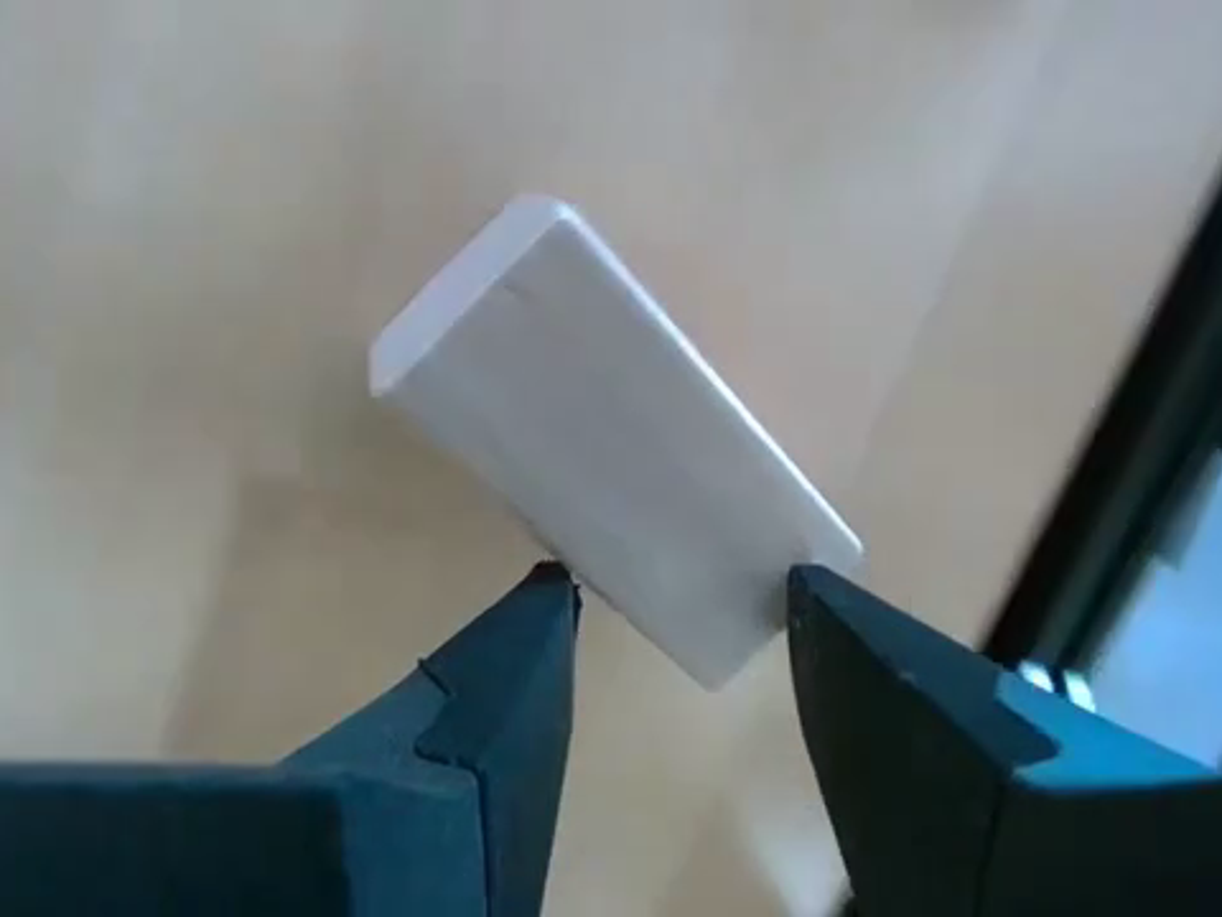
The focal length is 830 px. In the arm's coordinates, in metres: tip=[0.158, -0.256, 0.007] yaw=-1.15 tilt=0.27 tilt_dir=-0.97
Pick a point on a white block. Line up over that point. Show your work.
White block: pixel (612, 472)
Where the gripper would land: (669, 612)
Error right in the picture ≈ -0.011 m
Error up in the picture ≈ 0.025 m
Picture right, in the arm's axes = (cos(yaw), sin(yaw)) = (cos(-1.15), sin(-1.15)) = (0.408, -0.913)
Picture up, in the arm's axes = (-sin(yaw), cos(yaw)) = (0.913, 0.408)
Move = error right × picture right + error up × picture up = -0.011 × (0.408, -0.913) + 0.025 × (0.913, 0.408) = (0.018, 0.020) m
Goal = tip + move = (0.158, -0.256) + (0.018, 0.020) = (0.176, -0.236) m
Distance to move = √(0.018² + 0.020²) = 0.027 m
Already lined up (within 0.02 m)? 0.027 ≥ 0.02, so no
